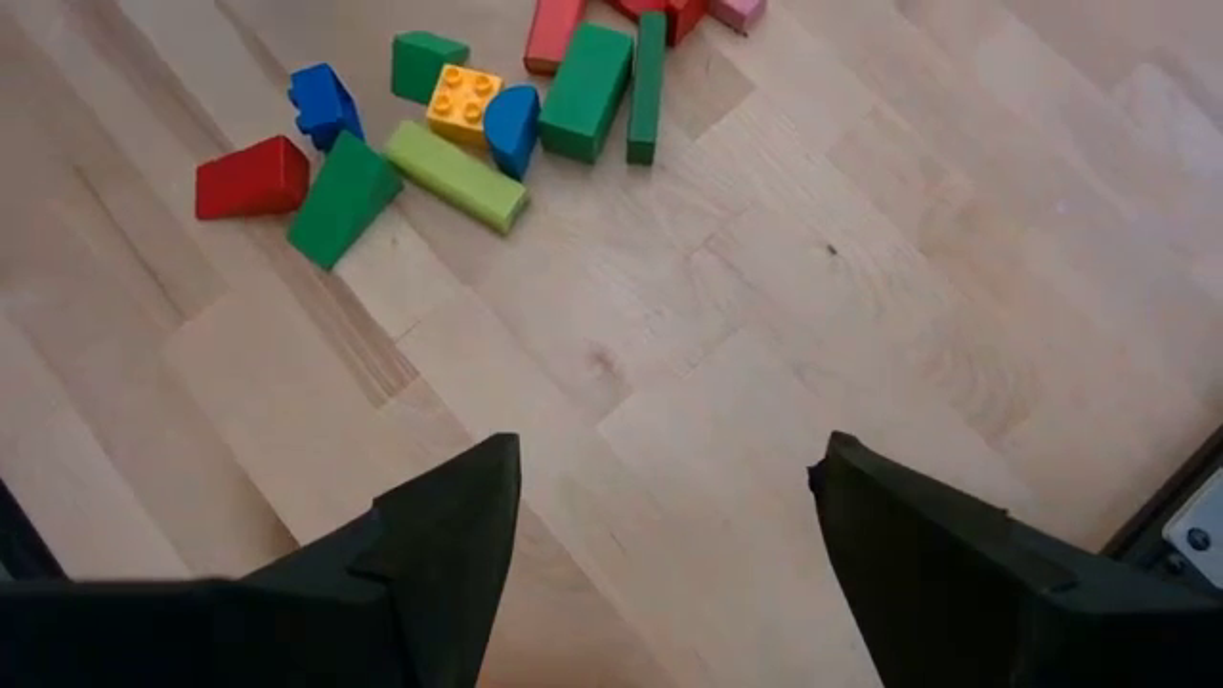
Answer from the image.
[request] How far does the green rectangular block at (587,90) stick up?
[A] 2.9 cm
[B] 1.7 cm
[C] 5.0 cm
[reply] [A] 2.9 cm
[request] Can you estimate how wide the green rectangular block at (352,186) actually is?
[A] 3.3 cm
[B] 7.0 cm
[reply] [A] 3.3 cm
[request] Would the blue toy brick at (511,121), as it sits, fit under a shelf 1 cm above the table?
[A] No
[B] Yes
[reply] [A] No
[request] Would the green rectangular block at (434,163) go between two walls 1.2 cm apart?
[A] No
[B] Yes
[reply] [A] No
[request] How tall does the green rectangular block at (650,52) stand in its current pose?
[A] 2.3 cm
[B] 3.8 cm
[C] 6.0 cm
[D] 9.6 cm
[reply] [A] 2.3 cm
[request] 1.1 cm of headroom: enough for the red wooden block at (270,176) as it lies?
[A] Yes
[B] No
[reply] [B] No
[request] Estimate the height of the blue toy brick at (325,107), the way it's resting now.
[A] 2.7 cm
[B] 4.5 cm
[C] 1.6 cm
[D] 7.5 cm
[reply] [A] 2.7 cm
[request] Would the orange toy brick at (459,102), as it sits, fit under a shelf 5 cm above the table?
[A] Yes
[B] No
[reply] [A] Yes
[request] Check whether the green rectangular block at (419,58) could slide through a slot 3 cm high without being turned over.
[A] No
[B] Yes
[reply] [B] Yes
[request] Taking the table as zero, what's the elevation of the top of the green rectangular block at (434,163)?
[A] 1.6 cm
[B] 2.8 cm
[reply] [A] 1.6 cm
